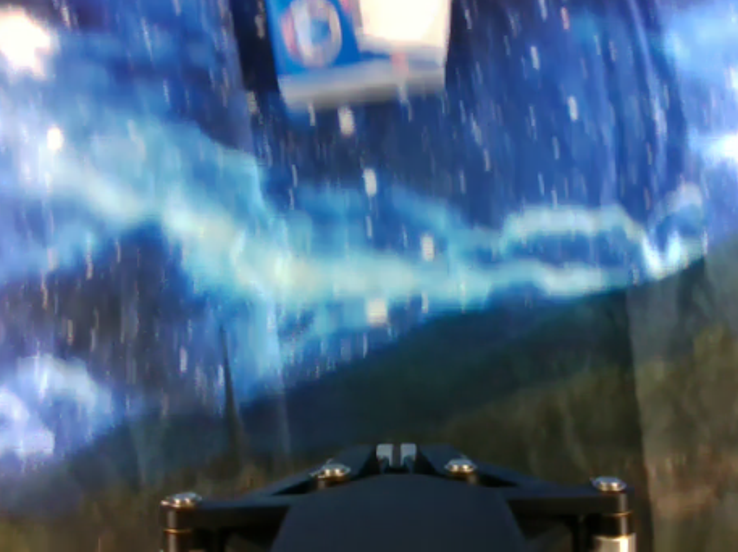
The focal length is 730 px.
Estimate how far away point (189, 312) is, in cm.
44.3
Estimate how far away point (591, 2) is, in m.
0.44
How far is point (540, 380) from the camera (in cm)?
44.7
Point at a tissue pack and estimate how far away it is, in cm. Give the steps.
Location: (357, 21)
Edge pixels: (272, 40), (448, 40)
Span in pixels = 448 - 272 = 176 px
True span: about 9.6 cm
Distance from the camera = focal length * true span / span in pixels = 730 * 9.6 / 176 = 39.8 cm
